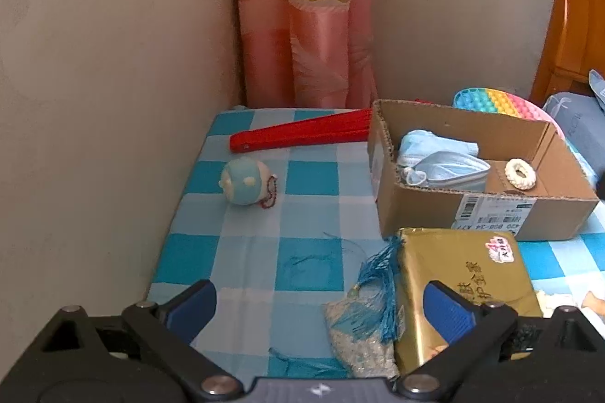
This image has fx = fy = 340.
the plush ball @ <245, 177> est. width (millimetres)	45
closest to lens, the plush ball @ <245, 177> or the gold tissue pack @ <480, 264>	gold tissue pack
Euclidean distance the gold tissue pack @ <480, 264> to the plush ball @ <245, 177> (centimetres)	20.9
